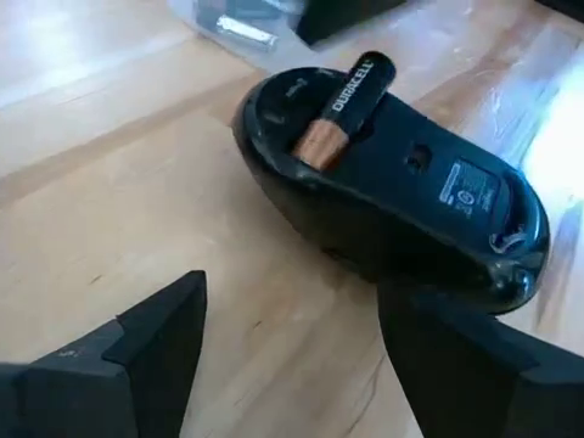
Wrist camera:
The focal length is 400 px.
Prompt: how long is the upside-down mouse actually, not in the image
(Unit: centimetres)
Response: 10.5

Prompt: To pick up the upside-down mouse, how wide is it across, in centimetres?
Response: 5.7

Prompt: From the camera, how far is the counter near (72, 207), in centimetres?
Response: 13.5

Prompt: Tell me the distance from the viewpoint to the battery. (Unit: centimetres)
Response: 12.6

